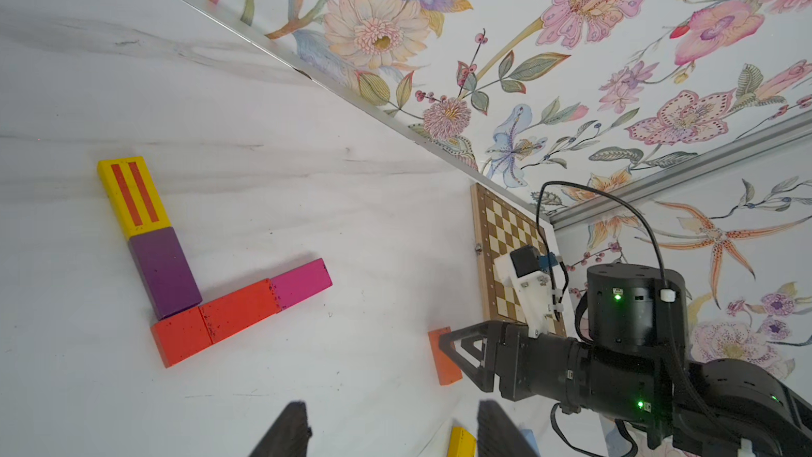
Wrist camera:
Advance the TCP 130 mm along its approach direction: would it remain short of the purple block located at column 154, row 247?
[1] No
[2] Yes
2
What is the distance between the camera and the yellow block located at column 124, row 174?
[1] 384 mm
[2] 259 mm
2
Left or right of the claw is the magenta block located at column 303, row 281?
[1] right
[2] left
2
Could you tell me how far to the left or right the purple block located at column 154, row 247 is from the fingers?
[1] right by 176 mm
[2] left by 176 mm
2
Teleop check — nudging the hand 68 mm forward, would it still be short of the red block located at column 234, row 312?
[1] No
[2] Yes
2
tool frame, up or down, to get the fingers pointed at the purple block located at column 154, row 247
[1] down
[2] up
1
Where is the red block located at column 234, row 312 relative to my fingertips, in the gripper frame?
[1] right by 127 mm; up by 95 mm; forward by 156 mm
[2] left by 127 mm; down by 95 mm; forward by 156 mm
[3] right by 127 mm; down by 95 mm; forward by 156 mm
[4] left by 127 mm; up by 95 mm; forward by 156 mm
2
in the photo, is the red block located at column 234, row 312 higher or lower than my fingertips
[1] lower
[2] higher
2
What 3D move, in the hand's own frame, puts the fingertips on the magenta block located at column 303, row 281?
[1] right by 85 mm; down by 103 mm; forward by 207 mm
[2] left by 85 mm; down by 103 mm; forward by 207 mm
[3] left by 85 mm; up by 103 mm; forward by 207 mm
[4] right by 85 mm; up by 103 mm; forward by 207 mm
2
